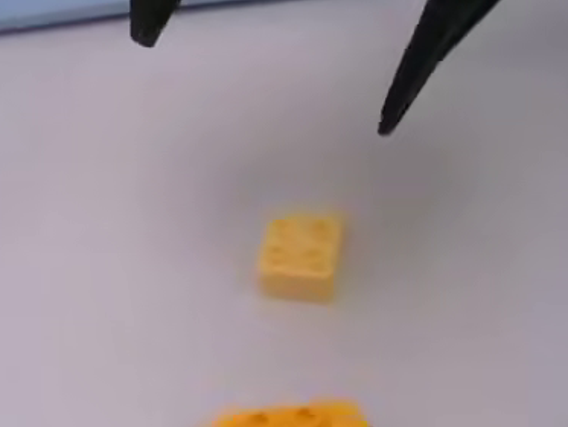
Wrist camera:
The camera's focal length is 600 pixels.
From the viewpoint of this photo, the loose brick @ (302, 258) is 10 in away.
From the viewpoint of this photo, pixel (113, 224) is 12 in away.
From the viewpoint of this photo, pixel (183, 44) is 17 in away.
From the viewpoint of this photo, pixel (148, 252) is 11 in away.
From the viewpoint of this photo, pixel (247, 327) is 10 in away.
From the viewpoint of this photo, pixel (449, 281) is 10 in away.
